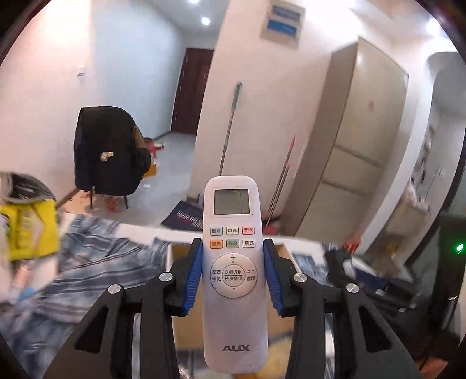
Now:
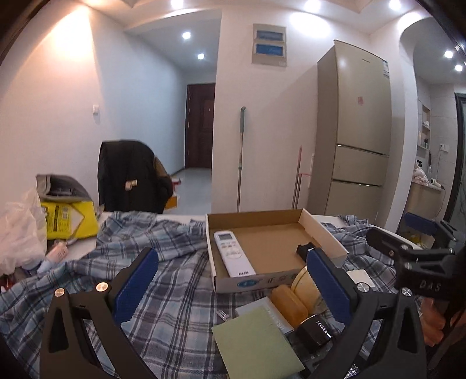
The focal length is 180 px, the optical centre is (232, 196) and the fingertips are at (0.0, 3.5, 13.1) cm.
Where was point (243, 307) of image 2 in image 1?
[202, 371]
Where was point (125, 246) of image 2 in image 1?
[83, 278]
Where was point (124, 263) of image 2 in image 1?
[82, 305]
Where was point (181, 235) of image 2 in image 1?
[141, 268]
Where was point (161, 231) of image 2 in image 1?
[120, 260]
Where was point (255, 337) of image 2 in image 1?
out of view
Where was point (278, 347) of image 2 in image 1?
out of view
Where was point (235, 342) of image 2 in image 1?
out of view
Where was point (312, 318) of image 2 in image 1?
out of view
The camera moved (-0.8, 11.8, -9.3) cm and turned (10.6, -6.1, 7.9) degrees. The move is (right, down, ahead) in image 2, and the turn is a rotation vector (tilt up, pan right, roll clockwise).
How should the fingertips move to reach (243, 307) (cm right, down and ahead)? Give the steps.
Match in image 1: (202, 371)
Lens distortion: too large to triangulate
Depth ≈ 19.5 cm
Right of the camera ≈ 1.3 cm
Down from the camera ≈ 14.0 cm
Offset = (right, down, depth) - fingertips = (1.3, 14.0, 19.5) - (0.0, 3.5, 13.1) = (1.3, 10.5, 6.4) cm
Is that point where the fingertips would close? no
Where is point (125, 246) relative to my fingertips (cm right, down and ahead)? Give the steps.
Match in image 1: (83, 278)
Lens distortion: too large to triangulate
Depth ≈ 29.2 cm
Right of the camera ≈ -20.7 cm
Down from the camera ≈ 9.5 cm
Offset = (right, down, depth) - fingertips = (-20.7, 9.5, 29.2) - (0.0, 3.5, 13.1) = (-20.7, 6.0, 16.1) cm
Is that point where the fingertips would close? no
